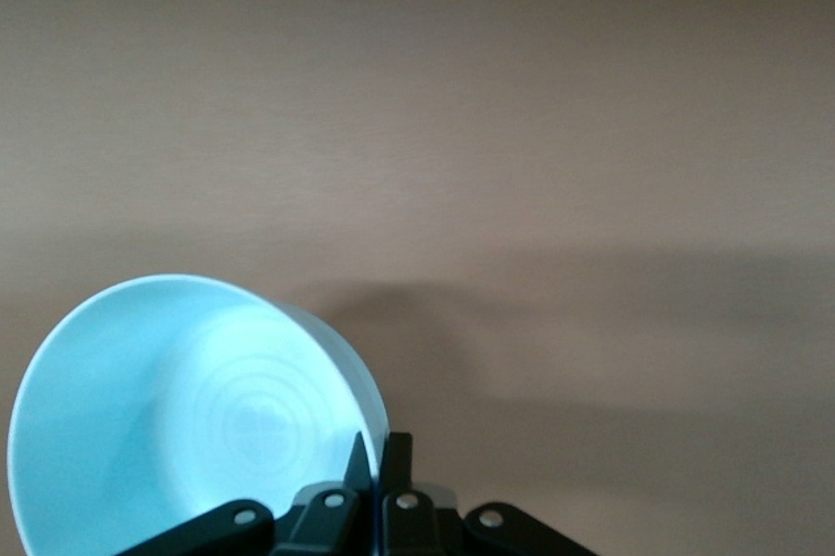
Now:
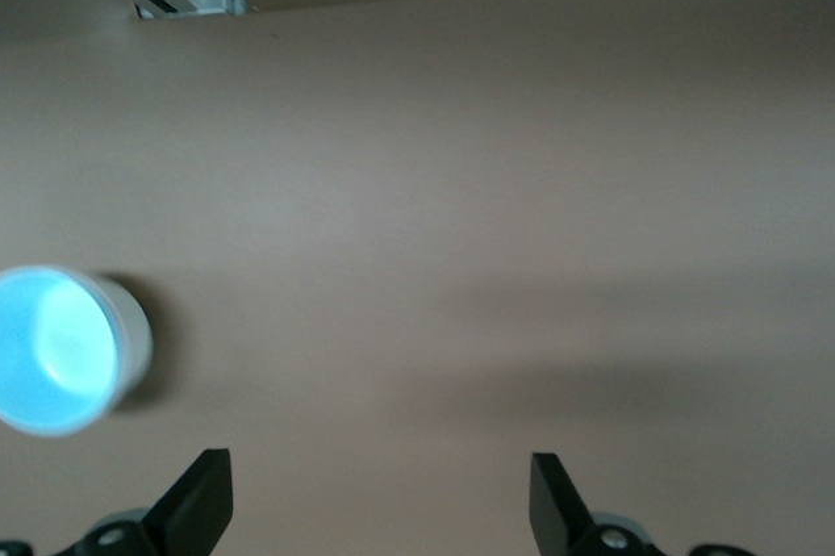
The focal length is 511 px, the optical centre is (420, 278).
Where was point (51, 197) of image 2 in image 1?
out of view
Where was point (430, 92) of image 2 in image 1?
[149, 13]
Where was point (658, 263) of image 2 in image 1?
[485, 327]
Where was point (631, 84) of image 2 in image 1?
[465, 15]
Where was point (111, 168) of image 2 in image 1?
out of view
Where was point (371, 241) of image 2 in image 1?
[63, 245]
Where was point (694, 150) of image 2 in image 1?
[564, 138]
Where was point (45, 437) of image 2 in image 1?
out of view
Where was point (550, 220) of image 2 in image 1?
[319, 237]
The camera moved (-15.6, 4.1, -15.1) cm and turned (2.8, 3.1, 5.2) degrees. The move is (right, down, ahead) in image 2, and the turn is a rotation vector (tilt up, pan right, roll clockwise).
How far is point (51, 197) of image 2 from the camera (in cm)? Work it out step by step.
Same point in image 1: out of view, so can't triangulate
Depth by eye ≈ 41.9 cm
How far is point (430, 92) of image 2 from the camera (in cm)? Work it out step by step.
Same point in image 1: (149, 13)
Lens distortion: small
Without the rotation = (149, 13) rotated by (-2.8, -3.1, -5.2) degrees = (97, 63)
Parallax in x = 97 - 430 = -333 px
Pixels from centre = 97 - 420 = -323 px
Depth = (focal length * move right - pixels from centre * move ahead) / parallax = (511 * (-15.6) - (-323) * (-15.1)) / (-333) = (-7971.6 - 4877.3) / (-333) = -12848.9 / (-333) = 38.6 cm
